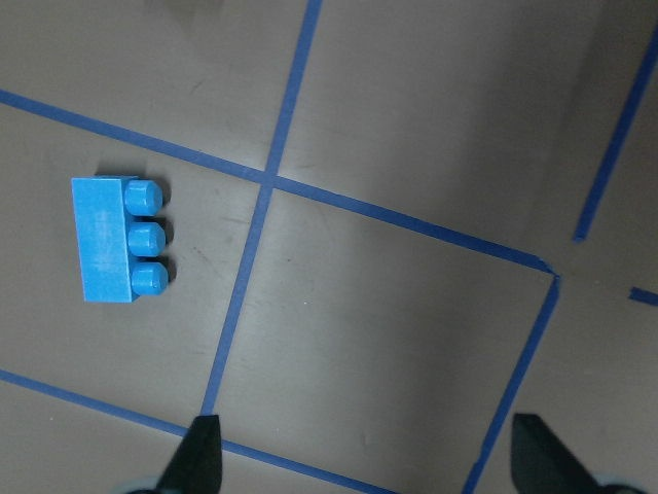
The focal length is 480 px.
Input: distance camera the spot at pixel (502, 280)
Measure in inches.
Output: 14.9 inches
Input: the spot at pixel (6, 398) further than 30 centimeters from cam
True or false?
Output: true
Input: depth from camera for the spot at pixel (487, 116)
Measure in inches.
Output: 13.9 inches
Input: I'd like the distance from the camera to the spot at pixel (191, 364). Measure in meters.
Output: 0.411 meters
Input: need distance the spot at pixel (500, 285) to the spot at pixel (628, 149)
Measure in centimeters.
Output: 13.6 centimeters
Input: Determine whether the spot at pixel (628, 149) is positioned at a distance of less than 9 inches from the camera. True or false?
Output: false
